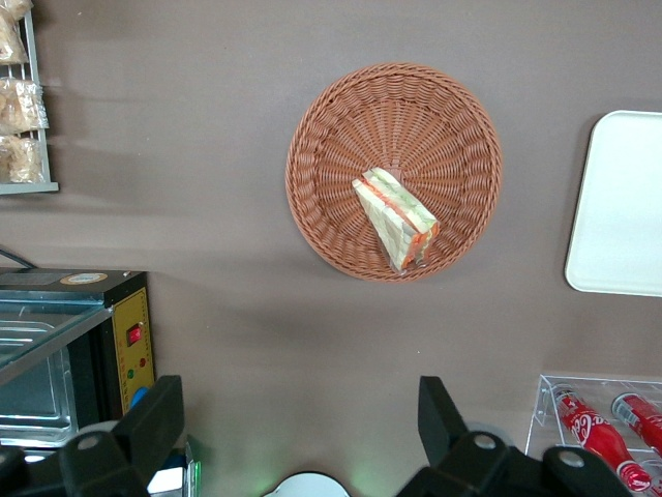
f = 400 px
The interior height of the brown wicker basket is 43 millimetres.
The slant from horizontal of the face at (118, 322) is 90°.
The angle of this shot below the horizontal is 78°.
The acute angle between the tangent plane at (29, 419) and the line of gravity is 89°.
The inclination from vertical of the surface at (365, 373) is 90°.
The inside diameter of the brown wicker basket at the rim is 276 millimetres.
